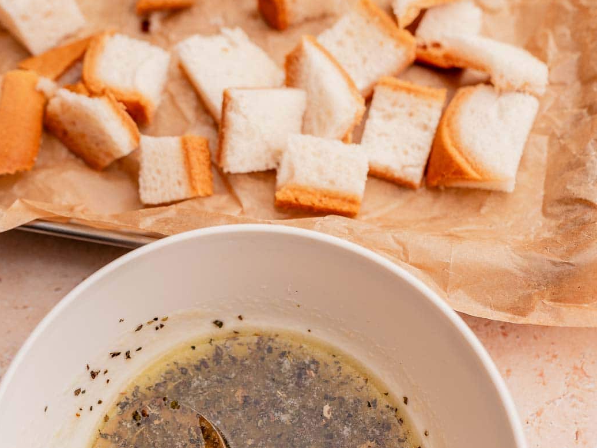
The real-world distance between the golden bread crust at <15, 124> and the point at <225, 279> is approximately 8cm.
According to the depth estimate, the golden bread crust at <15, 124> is 34cm from the camera.
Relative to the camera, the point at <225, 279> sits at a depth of 31cm.
